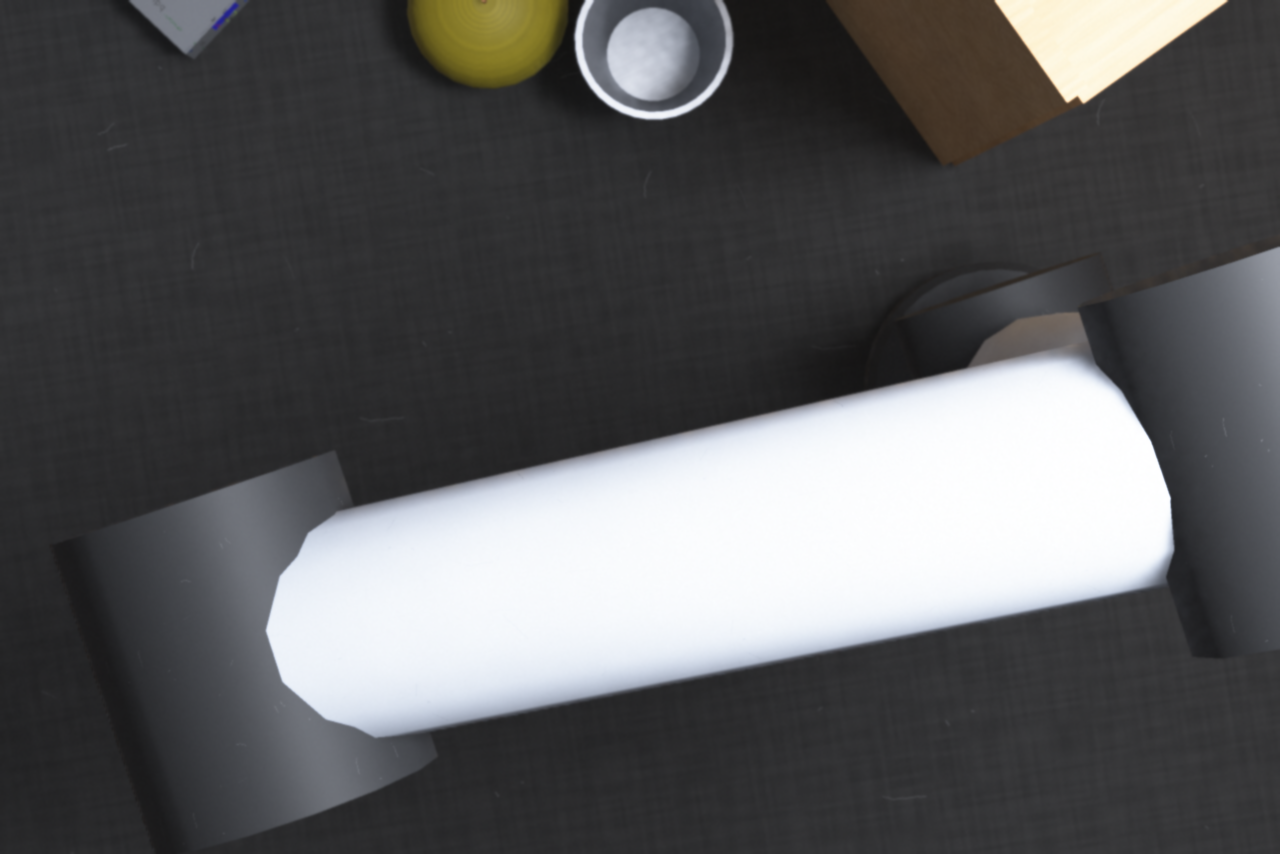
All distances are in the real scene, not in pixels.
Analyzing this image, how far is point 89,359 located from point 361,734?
67.0cm

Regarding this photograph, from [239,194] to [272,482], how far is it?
65.1 cm

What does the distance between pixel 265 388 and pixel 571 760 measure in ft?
0.795

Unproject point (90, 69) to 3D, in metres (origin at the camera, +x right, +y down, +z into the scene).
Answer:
(-0.275, -0.179, 1.691)

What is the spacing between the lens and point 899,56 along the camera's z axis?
1561 mm

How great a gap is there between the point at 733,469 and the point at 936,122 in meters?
0.627

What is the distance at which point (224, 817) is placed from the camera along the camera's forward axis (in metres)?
1.058

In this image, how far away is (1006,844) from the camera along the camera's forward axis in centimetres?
170.3

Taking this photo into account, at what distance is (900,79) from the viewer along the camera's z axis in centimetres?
161.7

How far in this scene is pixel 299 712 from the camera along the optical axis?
1057 mm

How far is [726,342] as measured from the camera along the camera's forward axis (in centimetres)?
169.5

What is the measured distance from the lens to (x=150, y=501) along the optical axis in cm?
169.8

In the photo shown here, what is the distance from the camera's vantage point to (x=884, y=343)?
65.37 inches

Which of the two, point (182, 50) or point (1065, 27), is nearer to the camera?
point (1065, 27)

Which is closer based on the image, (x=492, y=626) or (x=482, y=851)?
(x=492, y=626)

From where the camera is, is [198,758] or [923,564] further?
[198,758]

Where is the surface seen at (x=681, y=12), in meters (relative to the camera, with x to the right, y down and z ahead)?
(0.021, -0.206, 1.676)

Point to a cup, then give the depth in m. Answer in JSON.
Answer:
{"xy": [654, 53], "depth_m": 1.686}
